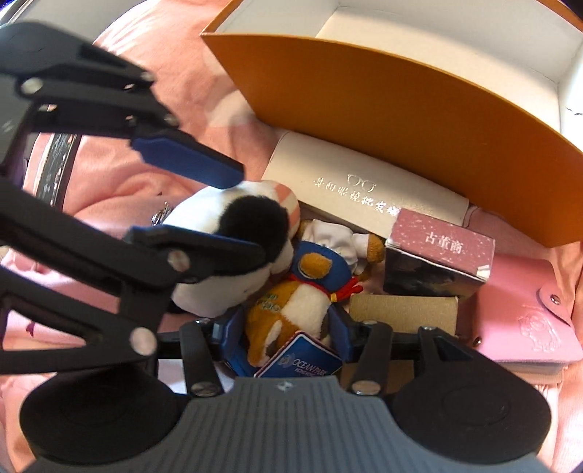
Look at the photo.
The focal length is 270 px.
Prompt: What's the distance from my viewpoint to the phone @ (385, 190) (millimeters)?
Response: not in view

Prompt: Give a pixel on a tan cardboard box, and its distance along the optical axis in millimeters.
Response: (401, 309), 126 mm

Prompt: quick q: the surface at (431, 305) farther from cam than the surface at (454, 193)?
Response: no

